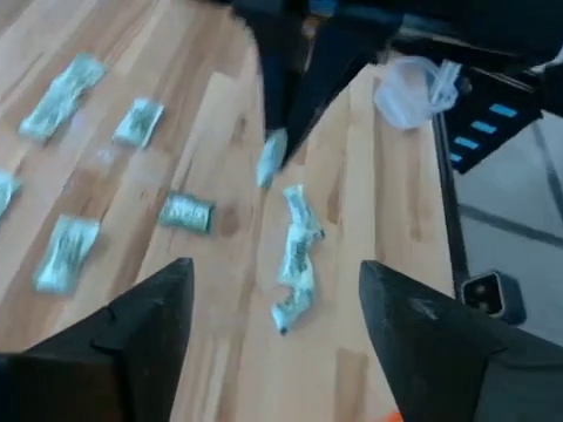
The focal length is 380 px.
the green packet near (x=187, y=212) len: 4.5 centimeters
